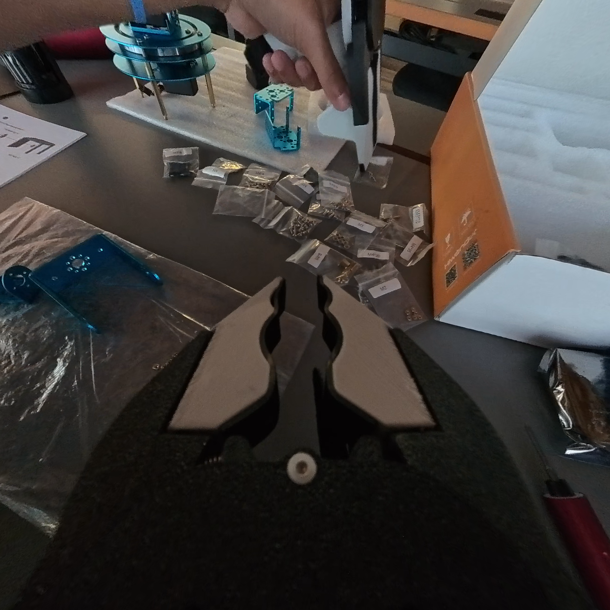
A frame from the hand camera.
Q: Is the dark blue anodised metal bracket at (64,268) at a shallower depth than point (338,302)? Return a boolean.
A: False
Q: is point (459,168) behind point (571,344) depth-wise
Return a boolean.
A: True
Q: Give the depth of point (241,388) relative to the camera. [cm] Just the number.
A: 7.3
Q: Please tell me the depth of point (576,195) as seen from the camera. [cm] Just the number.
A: 21.2
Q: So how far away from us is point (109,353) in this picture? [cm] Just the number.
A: 18.3
